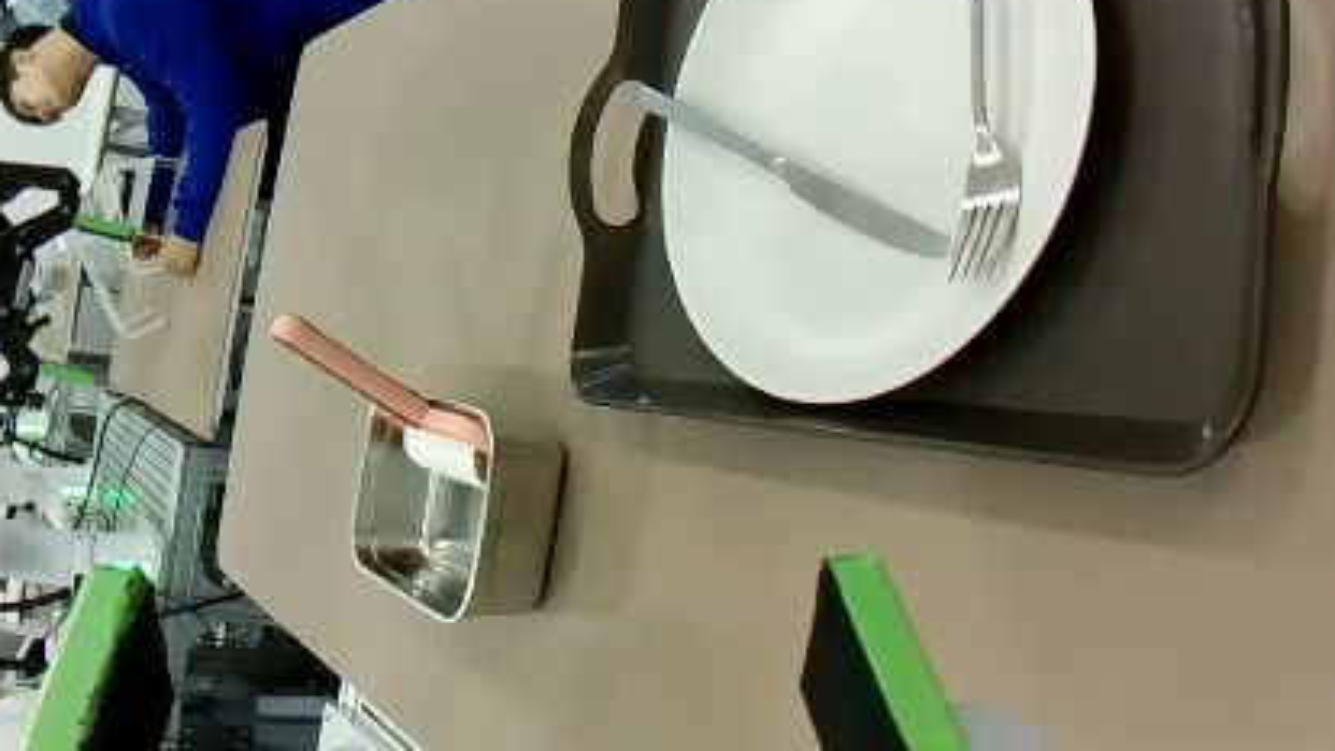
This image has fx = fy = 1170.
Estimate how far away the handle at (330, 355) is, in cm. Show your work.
Actual size ~ 10.9 cm
Edges: (275, 320), (426, 418)
Apparent size = sqrt((426 - 275)**2 + (418 - 320)**2) = 180 px
Depth = focal length * actual size / apparent size = 1170 * 10.9 / 180 = 70.8 cm
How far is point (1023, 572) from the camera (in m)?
0.398
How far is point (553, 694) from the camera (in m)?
0.645
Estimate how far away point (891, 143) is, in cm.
48.3
